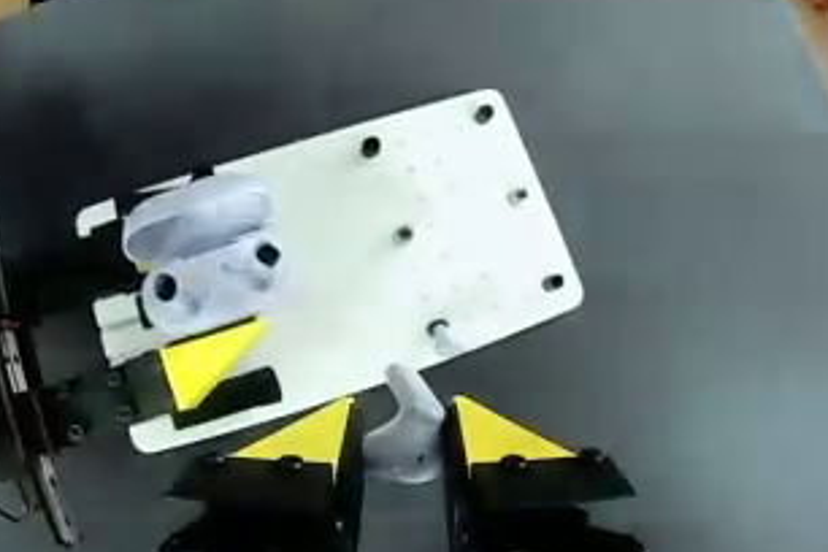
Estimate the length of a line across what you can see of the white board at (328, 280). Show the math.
True span ≈ 15.8 cm
Edge pixels: (283, 146), (365, 387)
Span in pixels = √((365 - 283)² + (387 - 146)²) = 255 px
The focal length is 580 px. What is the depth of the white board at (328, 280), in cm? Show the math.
Depth = focal length · true span / span in pixels = 580 · 15.8 / 255 = 35.9 cm
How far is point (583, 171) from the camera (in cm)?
39.3
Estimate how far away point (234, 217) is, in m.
0.165
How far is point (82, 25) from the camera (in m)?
0.369
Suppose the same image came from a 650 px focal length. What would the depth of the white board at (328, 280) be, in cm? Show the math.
Depth = focal length · true span / span in pixels = 650 · 15.8 / 255 = 40.3 cm
